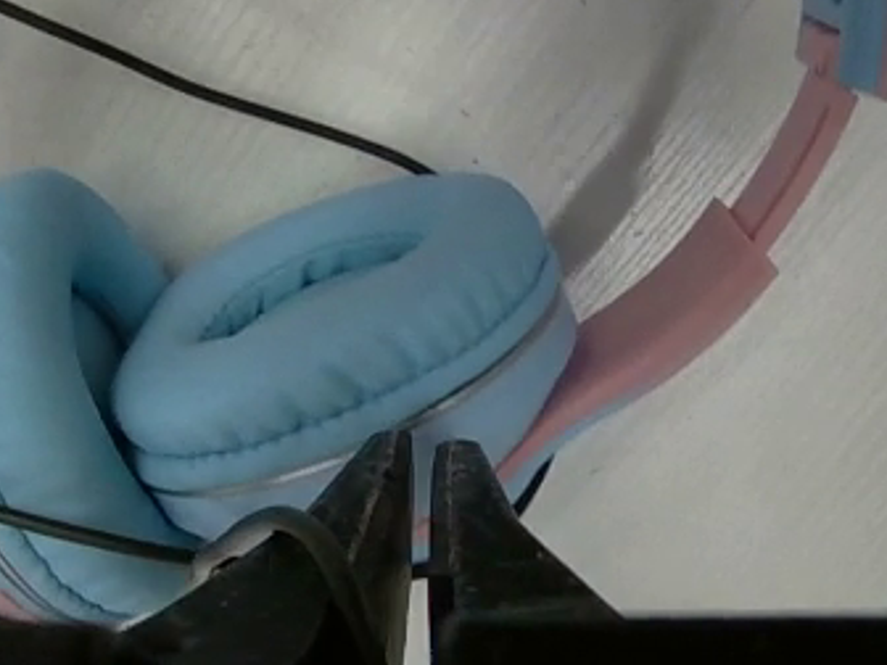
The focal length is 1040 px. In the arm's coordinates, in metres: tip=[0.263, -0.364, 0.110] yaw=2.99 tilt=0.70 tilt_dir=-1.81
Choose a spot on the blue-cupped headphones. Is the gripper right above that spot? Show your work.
Blue-cupped headphones: at (328, 349)
Where the gripper would land: (419, 430)
Gap right in the picture ≈ -0.014 m
Gap up in the picture ≈ 0.013 m
Picture right, in the arm's axes = (cos(yaw), sin(yaw)) = (cos(2.99), sin(2.99)) = (-0.989, 0.151)
Picture up, in the arm's axes = (-sin(yaw), cos(yaw)) = (-0.151, -0.989)
Move = gap right * picture right + gap up * picture up = -0.014 * (-0.989, 0.151) + 0.013 * (-0.151, -0.989) = (0.012, -0.015) m
Goal = tip + move = (0.263, -0.364) + (0.012, -0.015) = (0.275, -0.379) m
Distance to move = sqrt(0.012^2 + (-0.015)^2) = 0.019 m
Lined up (within 0.02 m)? 0.019 < 0.02, so yes
